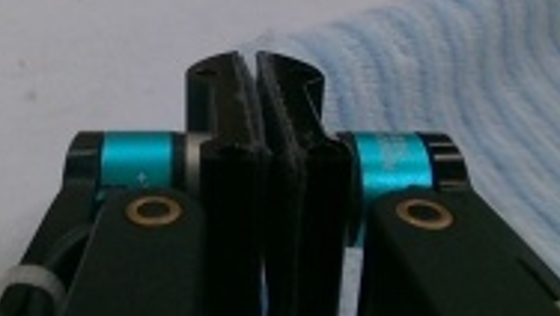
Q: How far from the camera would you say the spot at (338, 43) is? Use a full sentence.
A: From the viewpoint of this photo, the spot at (338, 43) is 184 millimeters away.
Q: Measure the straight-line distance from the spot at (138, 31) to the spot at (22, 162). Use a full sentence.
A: Measured point to point, the spot at (138, 31) and the spot at (22, 162) are 63 millimeters apart.
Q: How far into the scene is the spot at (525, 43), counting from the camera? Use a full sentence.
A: The estimated depth of the spot at (525, 43) from the camera is 238 millimeters.
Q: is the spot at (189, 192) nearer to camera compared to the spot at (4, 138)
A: yes
